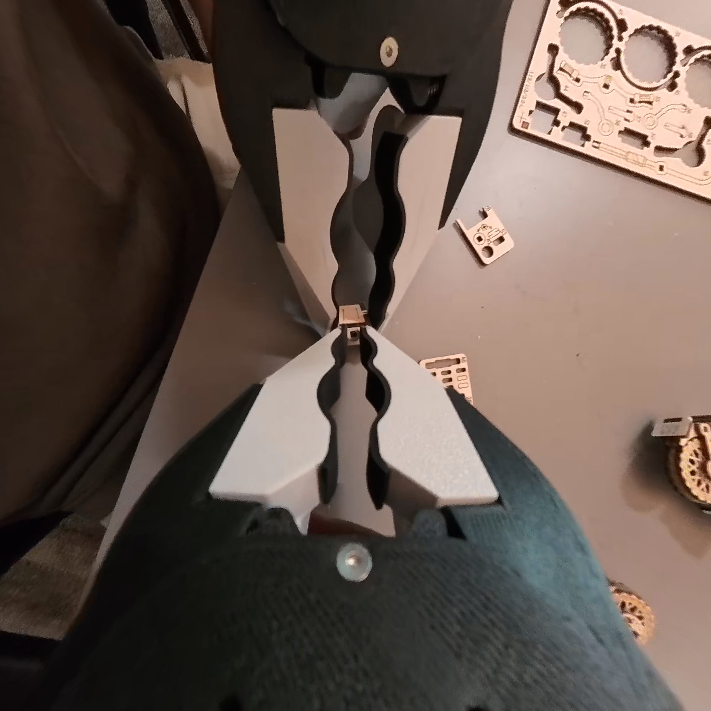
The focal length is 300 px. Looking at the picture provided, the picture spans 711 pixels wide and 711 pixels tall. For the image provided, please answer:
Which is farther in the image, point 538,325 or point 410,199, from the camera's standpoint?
point 538,325

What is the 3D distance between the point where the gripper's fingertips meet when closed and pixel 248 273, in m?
0.07

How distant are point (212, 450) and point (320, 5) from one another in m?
0.11

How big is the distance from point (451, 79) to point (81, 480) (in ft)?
1.01

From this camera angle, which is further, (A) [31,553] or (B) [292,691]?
(A) [31,553]

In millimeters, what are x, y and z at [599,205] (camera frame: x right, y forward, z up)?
(150, 183, 92)

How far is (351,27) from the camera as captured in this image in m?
0.08

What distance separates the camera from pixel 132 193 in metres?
0.17

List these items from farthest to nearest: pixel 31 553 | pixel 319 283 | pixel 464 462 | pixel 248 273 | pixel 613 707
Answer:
pixel 31 553
pixel 248 273
pixel 319 283
pixel 464 462
pixel 613 707

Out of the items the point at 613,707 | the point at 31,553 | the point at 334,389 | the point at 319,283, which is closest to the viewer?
the point at 613,707

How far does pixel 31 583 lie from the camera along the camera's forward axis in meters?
0.86

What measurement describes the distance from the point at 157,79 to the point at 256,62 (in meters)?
0.17

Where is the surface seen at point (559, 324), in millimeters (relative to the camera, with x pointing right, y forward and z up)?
(125, 182, 19)

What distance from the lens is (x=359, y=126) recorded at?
5.37 inches

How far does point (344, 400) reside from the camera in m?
0.17

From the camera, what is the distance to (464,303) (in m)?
0.18

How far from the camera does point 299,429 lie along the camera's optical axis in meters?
0.08

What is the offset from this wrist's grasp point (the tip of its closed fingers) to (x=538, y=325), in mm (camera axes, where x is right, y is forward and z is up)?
(111, 29, 4)

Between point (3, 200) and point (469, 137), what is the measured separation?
192 millimetres

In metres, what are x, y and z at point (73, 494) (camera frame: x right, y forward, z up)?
(-0.203, 0.214, -0.100)

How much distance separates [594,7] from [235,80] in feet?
0.79

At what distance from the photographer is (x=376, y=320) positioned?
15.5cm

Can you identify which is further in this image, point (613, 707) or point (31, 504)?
point (31, 504)

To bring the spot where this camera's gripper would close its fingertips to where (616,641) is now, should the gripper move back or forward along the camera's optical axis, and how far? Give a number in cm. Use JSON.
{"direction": "back", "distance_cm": 10.8}

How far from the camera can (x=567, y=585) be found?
0.166 feet

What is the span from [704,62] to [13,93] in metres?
0.37

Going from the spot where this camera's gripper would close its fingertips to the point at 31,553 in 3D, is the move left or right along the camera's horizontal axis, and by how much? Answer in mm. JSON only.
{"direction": "left", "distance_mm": 931}
